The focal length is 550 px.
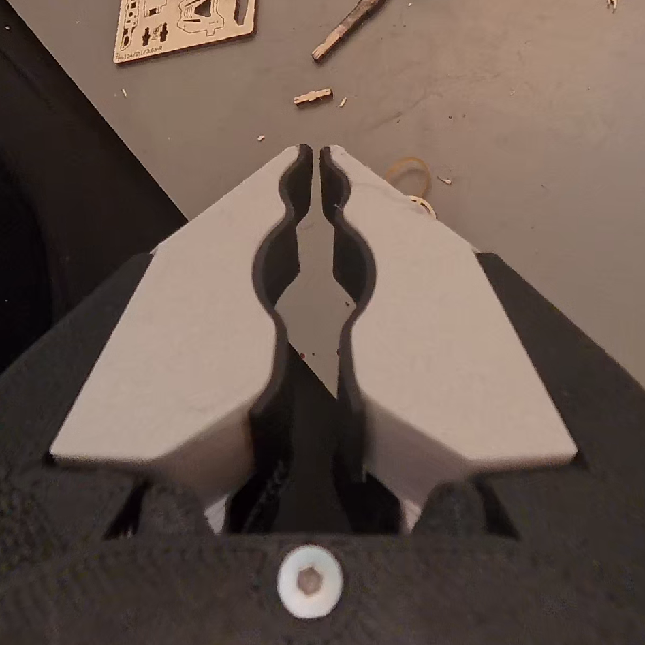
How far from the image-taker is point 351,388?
0.079m

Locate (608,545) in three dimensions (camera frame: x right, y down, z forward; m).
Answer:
(0.029, 0.021, 0.063)

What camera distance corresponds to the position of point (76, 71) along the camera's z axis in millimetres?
301

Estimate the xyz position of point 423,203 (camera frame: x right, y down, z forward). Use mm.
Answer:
(42, -50, 218)

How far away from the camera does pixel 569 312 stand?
19.8cm

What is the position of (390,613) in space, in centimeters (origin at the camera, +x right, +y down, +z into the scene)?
(0.6, 2.4, 5.4)

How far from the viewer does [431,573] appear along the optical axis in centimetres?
5.7

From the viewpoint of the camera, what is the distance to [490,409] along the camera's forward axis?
2.90 inches

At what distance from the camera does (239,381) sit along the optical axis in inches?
2.98

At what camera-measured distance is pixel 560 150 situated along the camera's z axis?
202 millimetres

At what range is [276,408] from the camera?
0.075 metres

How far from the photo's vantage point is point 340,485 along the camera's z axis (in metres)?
0.224
